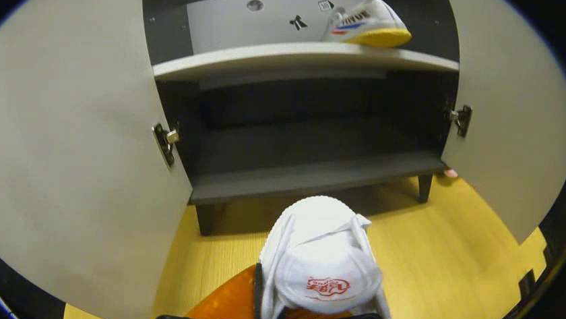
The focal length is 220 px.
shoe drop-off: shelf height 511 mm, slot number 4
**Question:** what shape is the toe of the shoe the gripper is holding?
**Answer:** it's rounded.

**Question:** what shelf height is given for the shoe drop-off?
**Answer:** the shelf height given is 511 mm.

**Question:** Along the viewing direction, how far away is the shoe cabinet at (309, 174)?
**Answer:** Its depth is about 33.1 cm.

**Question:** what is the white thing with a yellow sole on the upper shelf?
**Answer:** it's a shoe.

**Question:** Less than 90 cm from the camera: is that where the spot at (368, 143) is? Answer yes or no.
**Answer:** yes

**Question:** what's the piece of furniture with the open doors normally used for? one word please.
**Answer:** storage

